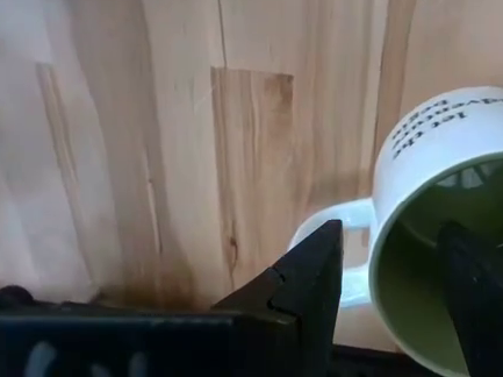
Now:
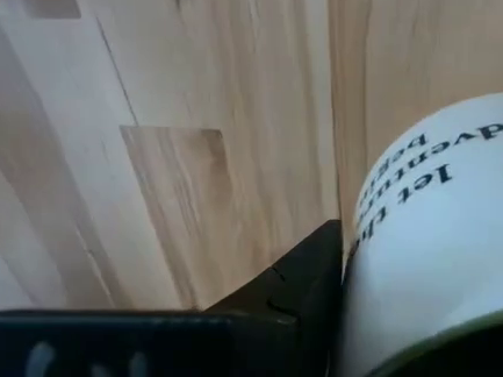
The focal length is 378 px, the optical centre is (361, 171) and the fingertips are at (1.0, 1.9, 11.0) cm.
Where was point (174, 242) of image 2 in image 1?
[230, 171]
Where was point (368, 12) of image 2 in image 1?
out of view
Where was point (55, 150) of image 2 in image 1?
[148, 86]
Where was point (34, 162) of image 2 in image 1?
[126, 96]
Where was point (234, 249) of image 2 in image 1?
[281, 178]
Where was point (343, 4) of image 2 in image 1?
out of view
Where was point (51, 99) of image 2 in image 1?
[160, 43]
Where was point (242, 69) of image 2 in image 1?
[319, 29]
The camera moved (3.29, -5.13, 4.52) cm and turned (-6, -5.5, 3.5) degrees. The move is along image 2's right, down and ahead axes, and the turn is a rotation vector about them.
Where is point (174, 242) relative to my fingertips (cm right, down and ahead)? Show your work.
In image 1: (230, 171)
Lens distortion: small
Without the rotation = (230, 171) rotated by (6, 5.5, -3.5) degrees = (268, 139)
Disparity in y = 139 − 242 = -103 px
Pixels from centre = 139 − 171 = -32 px
Depth = (focal length × move down − pixels from centre × move ahead) / disparity = (378 × (-5.13) − (-32) × 4.52) / (-103) = (-1939.14 − (-144.64)) / (-103) = -1794.5 / (-103) = 17.4 cm
Right of the camera = (x − centre x) × depth / focal length = (174 − 361) × 17.4 / 378 = -8.6 cm
Down from the camera = (y − centre y) × depth / focal length = (242 − 171) × 17.4 / 378 = 3.3 cm
Offset = (right, down, depth) − fingertips = (-8.6, 3.3, 17.4) − (1.0, 1.9, 11.0) = (-9.6, 1.4, 6.4) cm
Is that point where the fingertips would close? no
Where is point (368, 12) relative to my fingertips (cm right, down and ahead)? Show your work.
In image 1: out of view, so can't triangulate
Depth by eye ≈ 11.3 cm
Right of the camera = (x − centre x) × depth / focal length = (368 − 361) × 11.3 / 378 = 0.2 cm
Down from the camera = (y − centre y) × depth / focal length = (12 − 171) × 11.3 / 378 = -4.8 cm
Offset = (right, down, depth) − fingertips = (0.2, -4.8, 11.3) − (1.0, 1.9, 11.0) = (-0.8, -6.7, 0.3) cm
Is that point where the fingertips would close? no
